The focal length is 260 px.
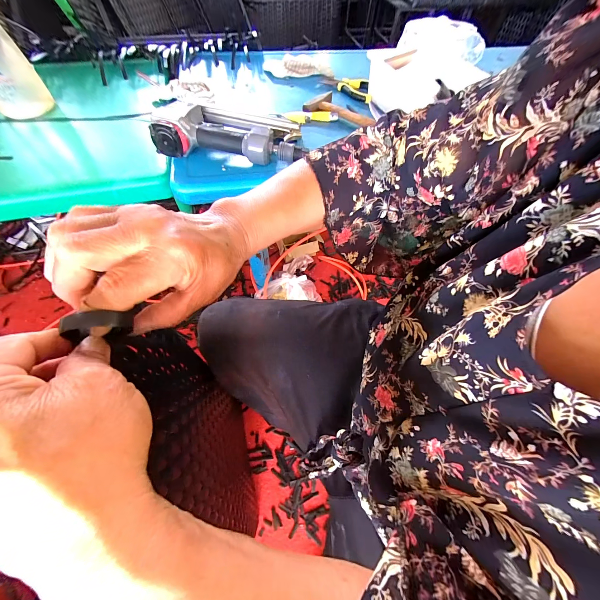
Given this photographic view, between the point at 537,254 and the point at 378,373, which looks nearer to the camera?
the point at 537,254

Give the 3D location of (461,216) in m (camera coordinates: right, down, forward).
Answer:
(0.144, -0.074, 0.227)

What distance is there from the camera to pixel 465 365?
17.4 cm

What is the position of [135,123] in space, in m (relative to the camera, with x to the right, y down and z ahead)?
(-0.369, -0.396, 0.573)

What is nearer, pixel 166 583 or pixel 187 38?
pixel 166 583

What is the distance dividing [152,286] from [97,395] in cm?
6.2

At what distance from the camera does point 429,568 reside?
0.145m

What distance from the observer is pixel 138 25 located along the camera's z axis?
1381 millimetres

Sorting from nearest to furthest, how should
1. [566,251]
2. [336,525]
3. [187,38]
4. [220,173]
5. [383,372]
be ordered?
[566,251] → [383,372] → [336,525] → [220,173] → [187,38]

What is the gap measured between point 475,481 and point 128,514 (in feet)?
0.545

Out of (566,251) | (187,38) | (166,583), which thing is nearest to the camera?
(166,583)

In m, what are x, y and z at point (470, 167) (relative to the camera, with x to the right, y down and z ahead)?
(0.134, -0.104, 0.201)

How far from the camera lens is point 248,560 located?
11.0 cm

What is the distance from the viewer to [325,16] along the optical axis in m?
1.695

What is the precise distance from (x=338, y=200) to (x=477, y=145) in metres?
0.112

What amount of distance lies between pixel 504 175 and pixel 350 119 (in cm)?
48.3

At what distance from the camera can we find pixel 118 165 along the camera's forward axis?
24.68 inches

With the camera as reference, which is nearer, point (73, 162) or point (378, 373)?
point (378, 373)

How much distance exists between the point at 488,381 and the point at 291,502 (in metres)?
0.655

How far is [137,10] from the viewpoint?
1.395 m

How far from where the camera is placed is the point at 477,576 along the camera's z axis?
138 mm

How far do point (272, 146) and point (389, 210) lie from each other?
290 mm

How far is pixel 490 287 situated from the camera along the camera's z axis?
0.596 feet
